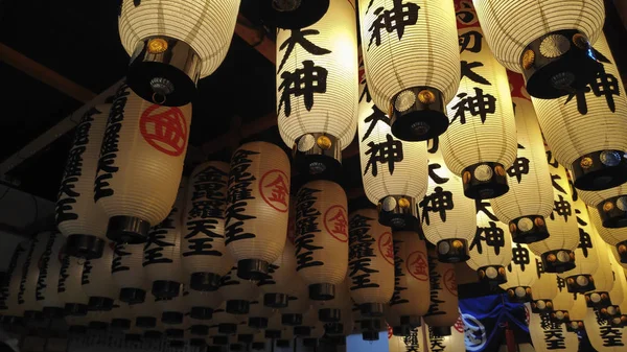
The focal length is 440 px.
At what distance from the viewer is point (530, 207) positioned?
2.91 m

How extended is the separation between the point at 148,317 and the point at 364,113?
156 inches

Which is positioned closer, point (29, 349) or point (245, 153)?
point (245, 153)

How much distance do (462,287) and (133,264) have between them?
6.74 meters

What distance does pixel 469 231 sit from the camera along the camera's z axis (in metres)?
3.09

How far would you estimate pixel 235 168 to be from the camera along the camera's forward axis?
12.5 ft

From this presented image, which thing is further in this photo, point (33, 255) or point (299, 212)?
point (33, 255)

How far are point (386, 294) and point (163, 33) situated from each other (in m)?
3.51

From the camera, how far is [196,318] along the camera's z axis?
4461mm

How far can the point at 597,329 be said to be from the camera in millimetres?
6180

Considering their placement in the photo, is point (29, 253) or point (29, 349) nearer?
point (29, 253)

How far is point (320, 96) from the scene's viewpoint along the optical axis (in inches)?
87.9

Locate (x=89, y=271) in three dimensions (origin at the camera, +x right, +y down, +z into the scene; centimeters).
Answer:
(-229, 97, 446)

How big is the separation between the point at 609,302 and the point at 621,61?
2.56 metres

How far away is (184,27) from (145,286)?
10.3 feet

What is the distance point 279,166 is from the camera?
12.6 ft

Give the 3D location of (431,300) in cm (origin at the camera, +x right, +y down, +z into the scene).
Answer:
(157, 166, 582)

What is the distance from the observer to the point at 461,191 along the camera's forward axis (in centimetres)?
312

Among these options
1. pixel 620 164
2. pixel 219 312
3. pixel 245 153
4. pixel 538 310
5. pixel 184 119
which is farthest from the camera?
pixel 219 312

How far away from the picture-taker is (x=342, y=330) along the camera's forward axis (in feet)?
20.3

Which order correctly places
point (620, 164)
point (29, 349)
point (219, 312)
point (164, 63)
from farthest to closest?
point (29, 349) → point (219, 312) → point (620, 164) → point (164, 63)

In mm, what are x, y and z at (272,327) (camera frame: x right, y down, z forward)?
(-591, 2170, 6250)

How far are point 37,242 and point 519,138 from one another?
18.4ft
